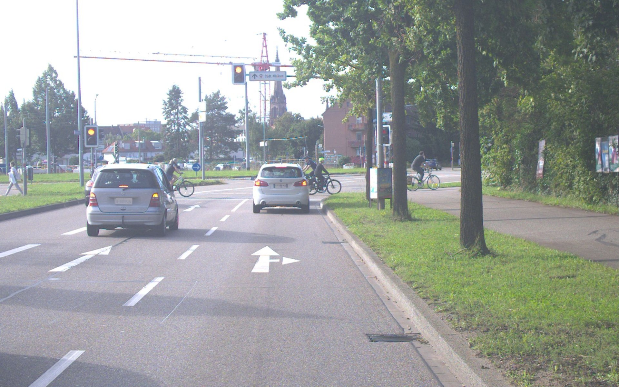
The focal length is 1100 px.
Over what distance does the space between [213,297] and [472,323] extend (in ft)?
13.7

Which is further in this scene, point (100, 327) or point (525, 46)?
point (525, 46)

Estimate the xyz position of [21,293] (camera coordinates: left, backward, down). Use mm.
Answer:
(3403, -13130, 1233)

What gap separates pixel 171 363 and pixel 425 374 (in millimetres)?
1994

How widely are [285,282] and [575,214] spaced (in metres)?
13.2

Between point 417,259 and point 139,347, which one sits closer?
point 139,347

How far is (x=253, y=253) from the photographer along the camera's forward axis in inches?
780

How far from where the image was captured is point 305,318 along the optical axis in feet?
37.3

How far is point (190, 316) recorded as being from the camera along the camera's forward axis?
1148cm

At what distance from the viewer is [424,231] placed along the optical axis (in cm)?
2355

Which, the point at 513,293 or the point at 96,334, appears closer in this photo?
the point at 96,334

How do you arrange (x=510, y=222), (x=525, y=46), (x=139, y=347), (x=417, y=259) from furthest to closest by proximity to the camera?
(x=510, y=222)
(x=525, y=46)
(x=417, y=259)
(x=139, y=347)

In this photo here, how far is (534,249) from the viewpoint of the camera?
1791cm

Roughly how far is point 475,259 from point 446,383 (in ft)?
26.3

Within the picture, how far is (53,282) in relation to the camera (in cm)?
1477

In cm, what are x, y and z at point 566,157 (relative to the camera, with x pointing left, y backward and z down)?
(-724, -3081, -89)

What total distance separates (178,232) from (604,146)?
1110 cm

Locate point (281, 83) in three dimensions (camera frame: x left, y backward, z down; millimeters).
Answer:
(1200, -51720, -4917)

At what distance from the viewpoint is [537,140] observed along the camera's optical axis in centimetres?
3567

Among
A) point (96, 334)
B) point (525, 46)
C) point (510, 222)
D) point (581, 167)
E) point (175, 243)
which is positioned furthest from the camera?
point (581, 167)

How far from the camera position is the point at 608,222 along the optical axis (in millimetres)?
23303

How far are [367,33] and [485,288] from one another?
14600 mm

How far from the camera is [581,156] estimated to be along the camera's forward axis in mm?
28467
